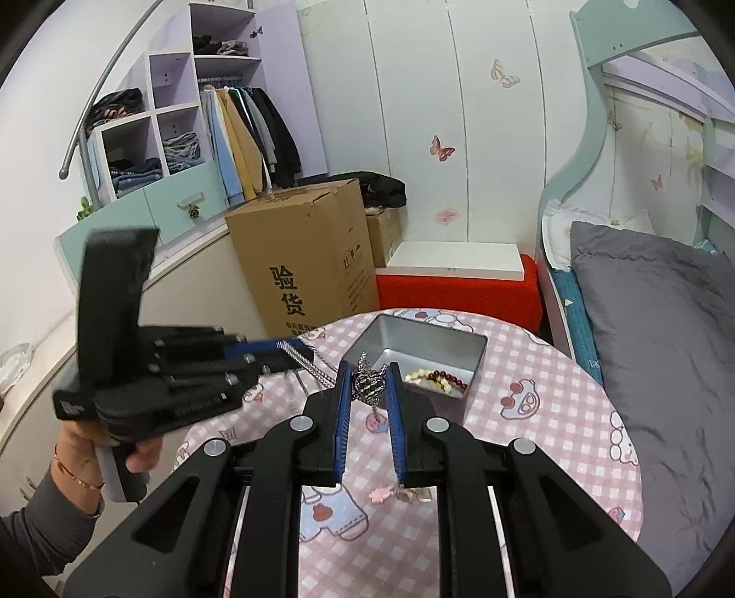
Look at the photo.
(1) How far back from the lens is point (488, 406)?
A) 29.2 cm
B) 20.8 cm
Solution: A
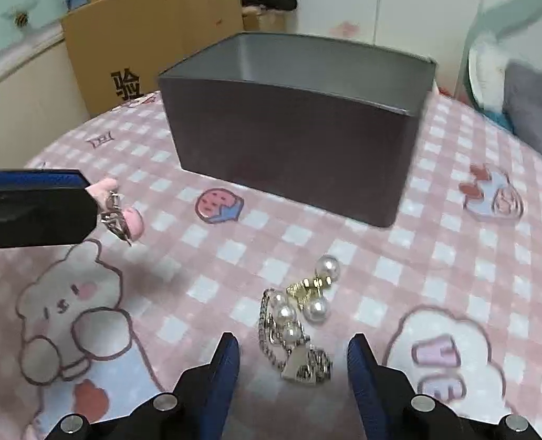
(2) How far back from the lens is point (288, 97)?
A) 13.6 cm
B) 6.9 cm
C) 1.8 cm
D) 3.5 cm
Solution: A
